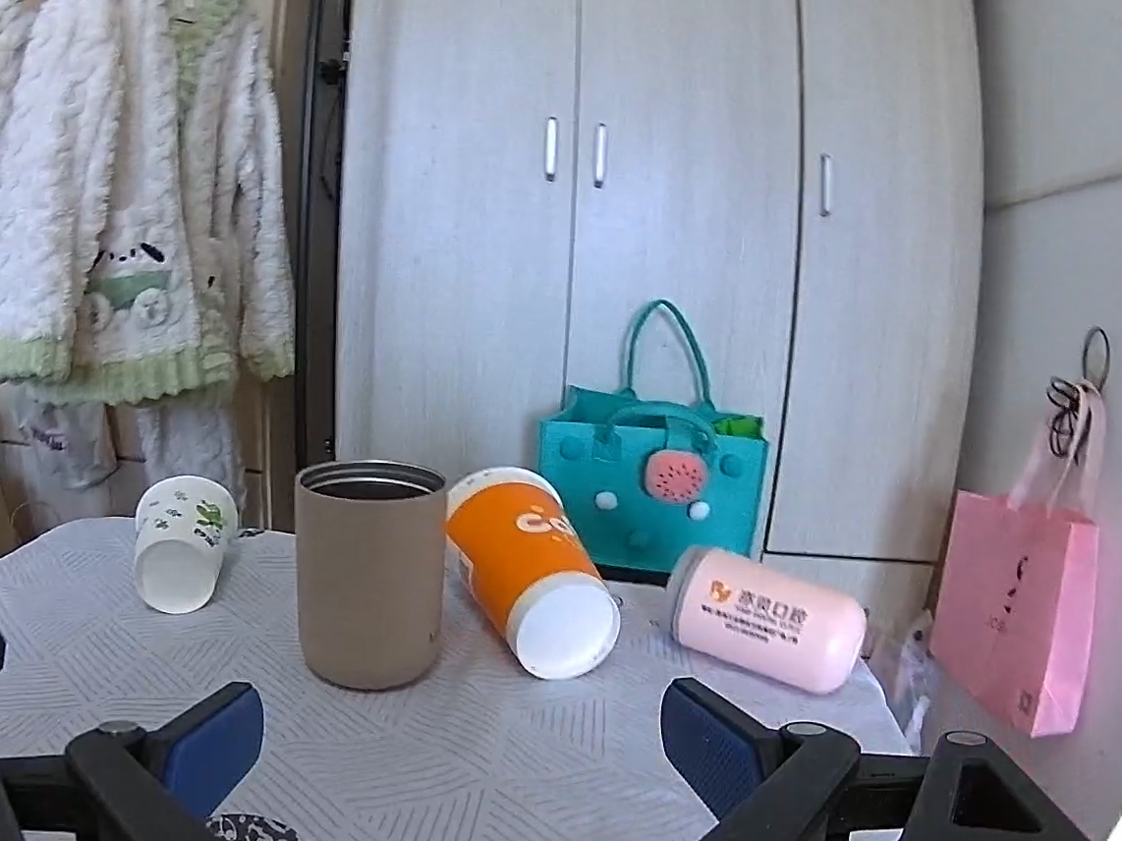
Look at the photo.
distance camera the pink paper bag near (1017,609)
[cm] Approximately 70.9 centimeters.
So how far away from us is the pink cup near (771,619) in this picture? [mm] Approximately 361 millimeters.
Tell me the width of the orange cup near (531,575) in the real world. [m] Approximately 0.066 meters.
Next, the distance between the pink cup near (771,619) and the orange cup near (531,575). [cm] Approximately 13.2 centimeters.
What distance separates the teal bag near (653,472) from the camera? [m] Approximately 0.869 meters.
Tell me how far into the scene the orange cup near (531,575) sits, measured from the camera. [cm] Approximately 37.3 centimeters.
